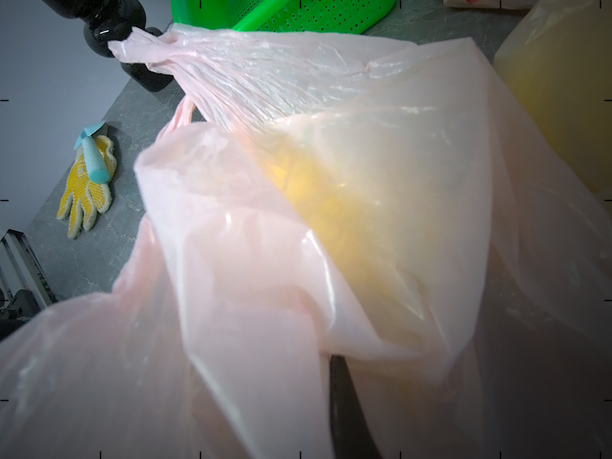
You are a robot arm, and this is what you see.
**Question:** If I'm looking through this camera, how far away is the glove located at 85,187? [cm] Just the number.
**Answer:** 46

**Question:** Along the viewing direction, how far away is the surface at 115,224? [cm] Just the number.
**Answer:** 40

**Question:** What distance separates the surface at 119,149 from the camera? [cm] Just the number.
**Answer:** 48

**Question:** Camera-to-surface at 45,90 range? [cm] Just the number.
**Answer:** 52

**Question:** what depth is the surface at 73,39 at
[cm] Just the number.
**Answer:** 52

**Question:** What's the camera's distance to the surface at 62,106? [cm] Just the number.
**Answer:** 54

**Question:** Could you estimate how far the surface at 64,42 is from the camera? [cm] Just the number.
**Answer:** 52

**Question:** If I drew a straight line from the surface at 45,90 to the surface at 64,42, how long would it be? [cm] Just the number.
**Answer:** 9

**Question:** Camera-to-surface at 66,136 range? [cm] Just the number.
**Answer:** 56

